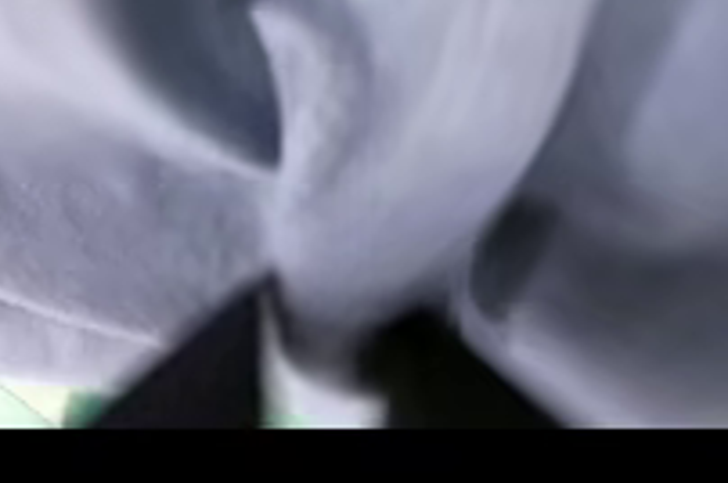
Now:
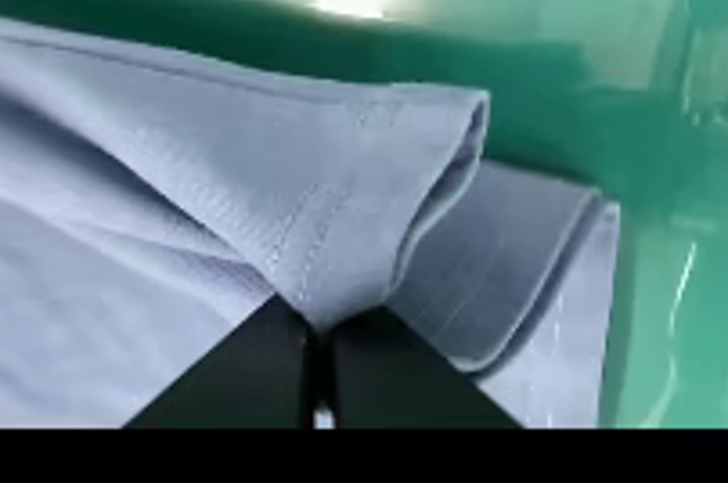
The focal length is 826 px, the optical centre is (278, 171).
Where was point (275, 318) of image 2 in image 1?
on the gripper
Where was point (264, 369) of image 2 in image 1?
on the gripper
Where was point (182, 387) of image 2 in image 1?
on the gripper
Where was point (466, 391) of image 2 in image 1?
on the gripper
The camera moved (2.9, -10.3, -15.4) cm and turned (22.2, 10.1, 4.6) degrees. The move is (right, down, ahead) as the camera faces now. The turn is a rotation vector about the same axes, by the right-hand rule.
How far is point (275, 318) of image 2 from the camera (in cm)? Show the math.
In image 1: it moves with the camera, so can't triangulate
Depth by eye ≈ 14.3 cm
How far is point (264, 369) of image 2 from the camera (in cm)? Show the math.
In image 1: it moves with the camera, so can't triangulate
Depth by eye ≈ 12.0 cm
